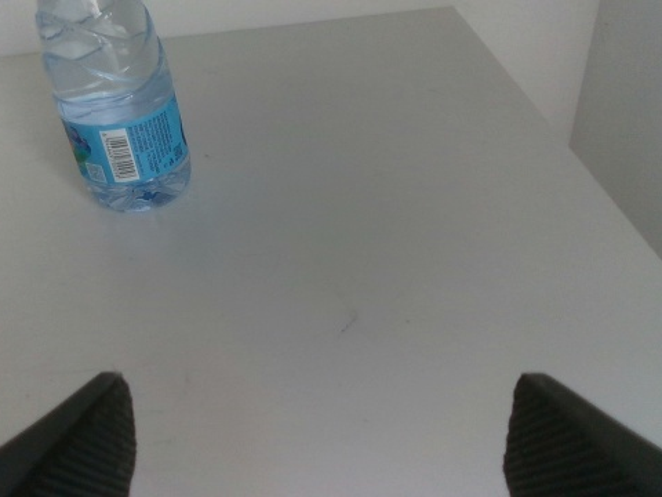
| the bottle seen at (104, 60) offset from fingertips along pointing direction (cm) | 23.9 |
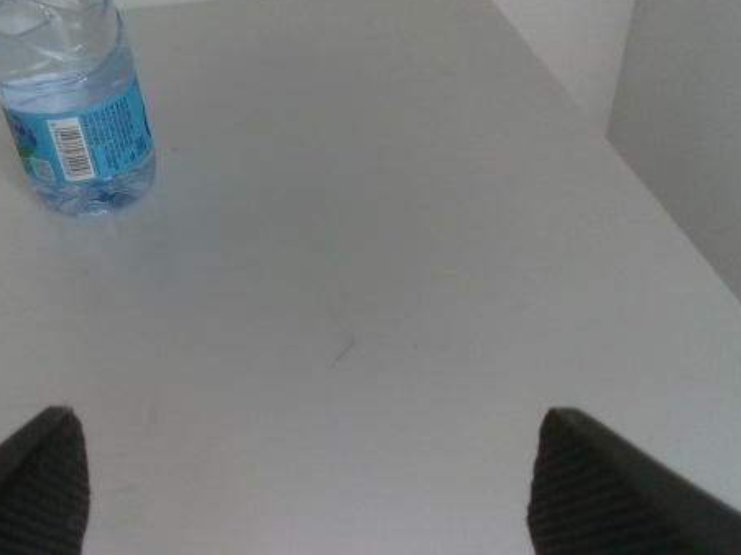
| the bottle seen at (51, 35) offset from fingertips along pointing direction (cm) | 23.9 |
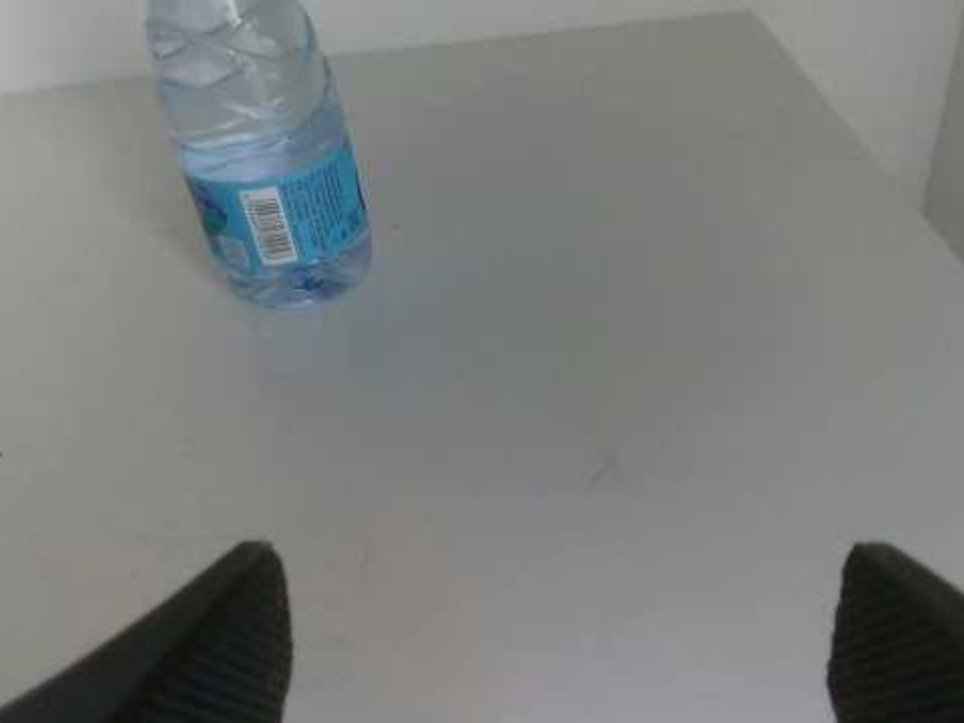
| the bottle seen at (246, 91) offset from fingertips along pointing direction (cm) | 23.9 |
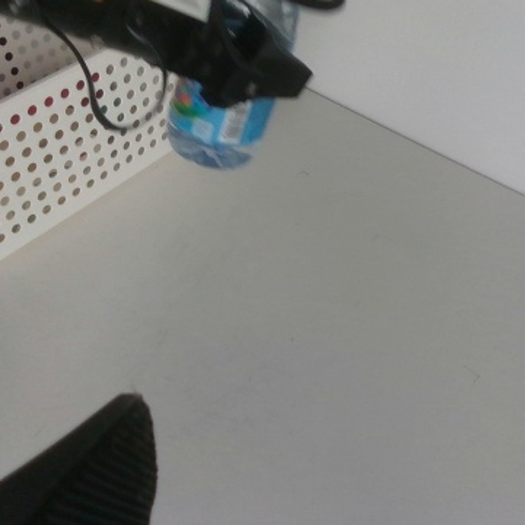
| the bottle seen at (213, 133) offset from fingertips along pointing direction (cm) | 29.0 |
